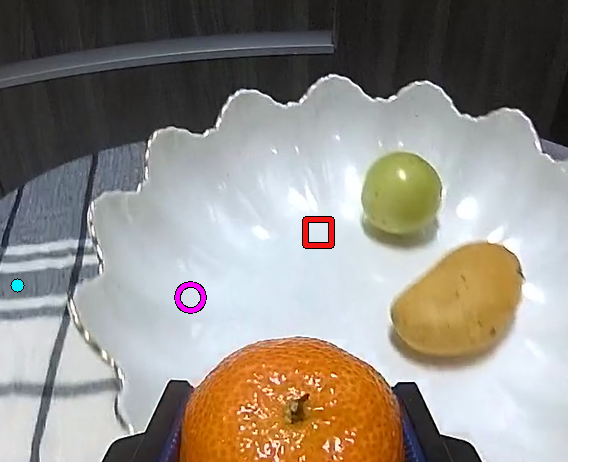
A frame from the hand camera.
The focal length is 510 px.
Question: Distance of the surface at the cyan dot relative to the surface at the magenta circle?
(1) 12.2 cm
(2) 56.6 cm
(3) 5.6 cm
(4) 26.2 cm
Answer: 1

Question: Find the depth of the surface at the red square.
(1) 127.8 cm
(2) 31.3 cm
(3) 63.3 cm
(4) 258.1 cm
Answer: 2

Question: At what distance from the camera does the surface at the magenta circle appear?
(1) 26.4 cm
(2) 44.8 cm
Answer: 1

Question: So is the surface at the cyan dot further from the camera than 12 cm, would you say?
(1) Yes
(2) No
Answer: 1

